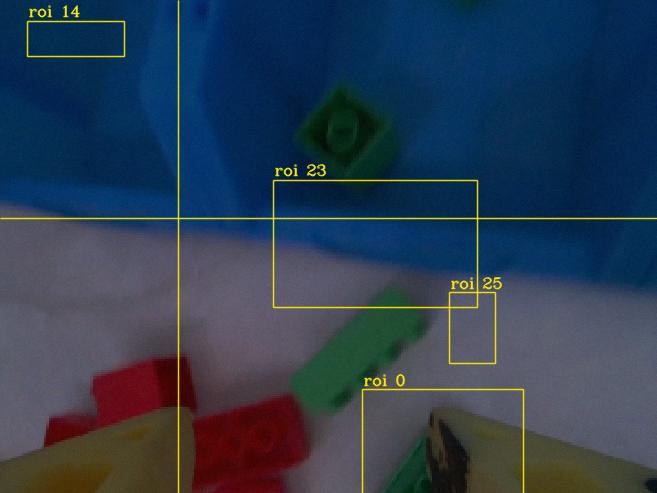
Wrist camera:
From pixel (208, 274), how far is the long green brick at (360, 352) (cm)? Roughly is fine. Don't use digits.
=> ten centimetres
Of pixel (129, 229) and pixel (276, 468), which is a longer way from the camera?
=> pixel (129, 229)
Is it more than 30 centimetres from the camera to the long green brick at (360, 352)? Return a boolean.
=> false
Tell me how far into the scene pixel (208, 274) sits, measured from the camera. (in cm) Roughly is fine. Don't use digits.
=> twenty-six centimetres
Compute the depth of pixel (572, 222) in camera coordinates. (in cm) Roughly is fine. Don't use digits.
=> twenty-one centimetres
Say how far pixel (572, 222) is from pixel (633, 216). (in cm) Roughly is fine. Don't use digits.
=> eight centimetres
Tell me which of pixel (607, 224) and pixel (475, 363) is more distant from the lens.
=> pixel (475, 363)
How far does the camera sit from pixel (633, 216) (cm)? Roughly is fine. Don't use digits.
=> thirteen centimetres
